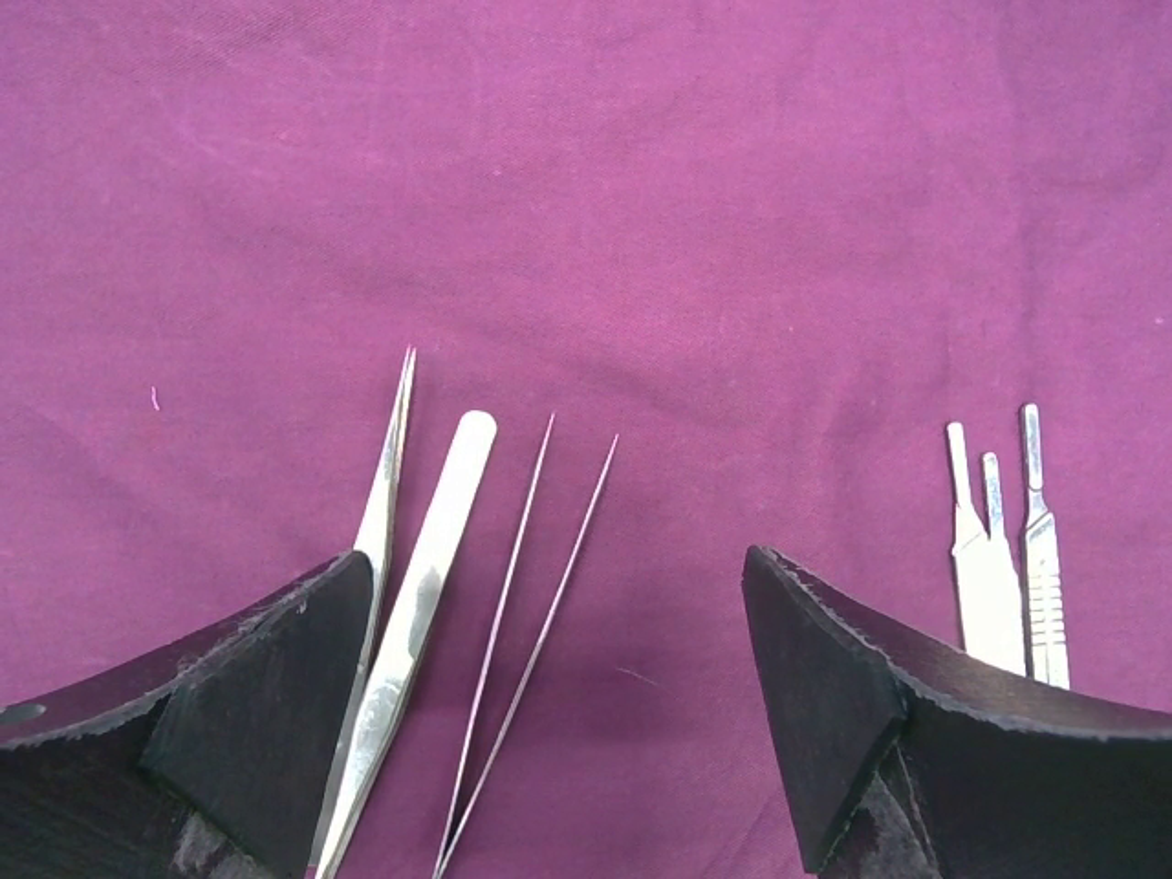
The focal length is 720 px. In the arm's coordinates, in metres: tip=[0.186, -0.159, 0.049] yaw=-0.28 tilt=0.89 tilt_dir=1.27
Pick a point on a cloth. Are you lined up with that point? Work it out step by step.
Cloth: at (762, 238)
Spot straight below the gripper: (560, 548)
Offset right in the picture ≈ 0.053 m
Offset up in the picture ≈ 0.082 m
Picture right, in the arm's axes = (cos(yaw), sin(yaw)) = (cos(-0.28), sin(-0.28)) = (0.961, -0.276)
Picture up, in the arm's axes = (-sin(yaw), cos(yaw)) = (0.276, 0.961)
Move = offset right * picture right + offset up * picture up = 0.053 * (0.961, -0.276) + 0.082 * (0.276, 0.961) = (0.074, 0.064) m
Goal = tip + move = (0.186, -0.159) + (0.074, 0.064) = (0.260, -0.095) m
Length of the move = sqrt(0.074^2 + 0.064^2) = 0.098 m
Lined up (within 0.02 m)? 0.098 >= 0.02, so no
